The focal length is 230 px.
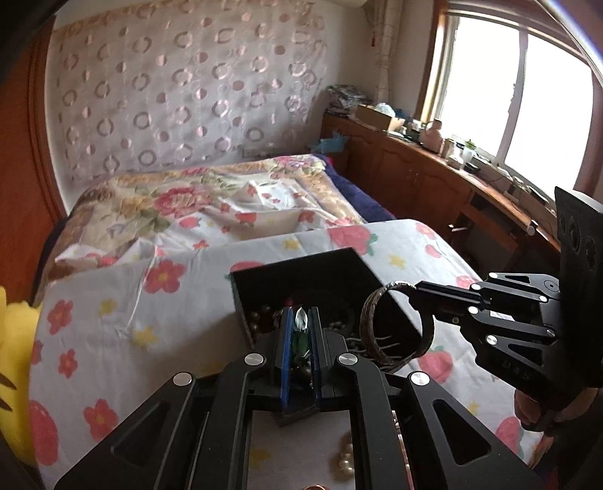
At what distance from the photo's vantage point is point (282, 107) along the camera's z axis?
5.473ft

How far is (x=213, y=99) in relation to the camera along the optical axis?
1.394 metres

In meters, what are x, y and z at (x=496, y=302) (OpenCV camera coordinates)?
(0.144, 0.034, 0.123)

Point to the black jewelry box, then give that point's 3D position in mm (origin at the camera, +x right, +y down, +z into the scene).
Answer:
(302, 271), at (1, 15, 221)

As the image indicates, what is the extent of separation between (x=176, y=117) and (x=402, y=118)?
1720mm

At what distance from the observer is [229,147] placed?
5.709ft

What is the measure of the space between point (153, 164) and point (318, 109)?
151.0cm

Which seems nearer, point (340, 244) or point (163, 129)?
point (340, 244)

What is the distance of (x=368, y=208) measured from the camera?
1.008 meters

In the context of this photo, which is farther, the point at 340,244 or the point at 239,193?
the point at 239,193

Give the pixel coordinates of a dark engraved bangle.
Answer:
(396, 328)

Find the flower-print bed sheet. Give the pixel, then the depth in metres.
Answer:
(113, 302), 0.200 metres

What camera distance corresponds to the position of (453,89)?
1.189 meters

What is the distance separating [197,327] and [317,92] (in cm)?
214.6

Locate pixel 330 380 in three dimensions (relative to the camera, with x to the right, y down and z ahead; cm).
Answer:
(1.0, 4.3, 7.2)

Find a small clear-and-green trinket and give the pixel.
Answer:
(300, 320)

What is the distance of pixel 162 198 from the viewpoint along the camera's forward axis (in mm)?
854

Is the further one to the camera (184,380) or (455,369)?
(455,369)

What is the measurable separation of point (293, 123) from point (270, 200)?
127.5cm

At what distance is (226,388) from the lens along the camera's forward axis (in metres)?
0.060

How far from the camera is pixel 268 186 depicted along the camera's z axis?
1.033 meters
